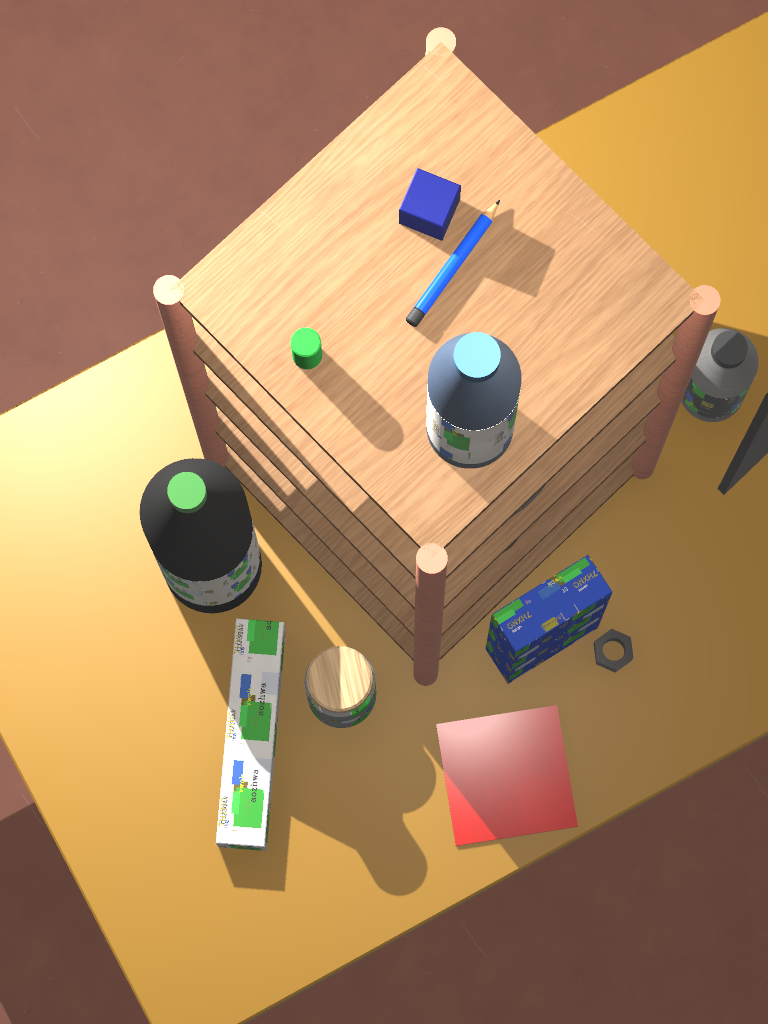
Operator: What is the depth value of the tile seen at 506,775 (m)? Return JSON.
Robot: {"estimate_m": 2.47}
Operator: which of the box seen at 547,619 and the cylinder seen at 306,348 does the camera see from farther away
Return JSON.
Robot: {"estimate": "box"}
Operator: Find the depth of the bottle seen at 721,376. Use m. Return JSON.
Robot: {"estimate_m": 2.42}
